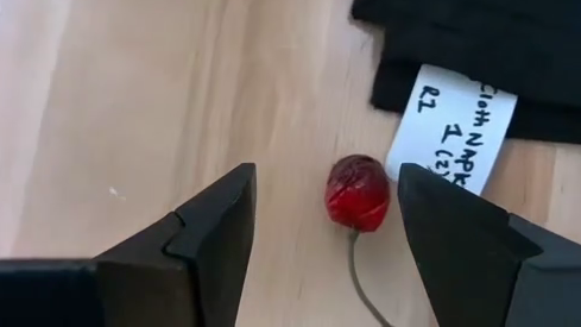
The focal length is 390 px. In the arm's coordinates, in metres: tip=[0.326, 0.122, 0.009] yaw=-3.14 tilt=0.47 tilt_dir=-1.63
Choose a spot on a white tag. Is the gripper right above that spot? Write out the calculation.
White tag: at (459, 111)
Going straight down, the gripper lands at: (330, 181)
Offset right in the image ≈ 0.045 m
Offset up in the image ≈ 0.023 m
Image right, in the arm's axes = (cos(yaw), sin(yaw)) = (cos(-3.14), sin(-3.14)) = (-1.000, -0.002)
Image up, in the arm's axes = (-sin(yaw), cos(yaw)) = (0.002, -1.000)
Move = offset right × image right + offset up × image up = 0.045 × (-1.000, -0.002) + 0.023 × (0.002, -1.000) = (-0.045, -0.023) m
Goal = tip + move = (0.326, 0.122) + (-0.045, -0.023) = (0.281, 0.099) m
Length of the move = √((-0.045)² + (-0.023)²) = 0.051 m
Lined up (within 0.02 m)? 0.051 ≥ 0.02, so no
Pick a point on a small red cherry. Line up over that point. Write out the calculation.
Small red cherry: at (359, 183)
Going straight down, the gripper lands at: (330, 181)
Offset right in the image ≈ 0.008 m
Offset up in the image ≈ -0.001 m
Image right, in the arm's axes = (cos(yaw), sin(yaw)) = (cos(-3.14), sin(-3.14)) = (-1.000, -0.002)
Image up, in the arm's axes = (-sin(yaw), cos(yaw)) = (0.002, -1.000)
Move = offset right × image right + offset up × image up = 0.008 × (-1.000, -0.002) + (-0.001) × (0.002, -1.000) = (-0.008, 0.001) m
Goal = tip + move = (0.326, 0.122) + (-0.008, 0.001) = (0.318, 0.123) m
Length of the move = √((-0.008)² + 0.001²) = 0.008 m
Already lined up (within 0.02 m)? 0.008 < 0.02, so yes
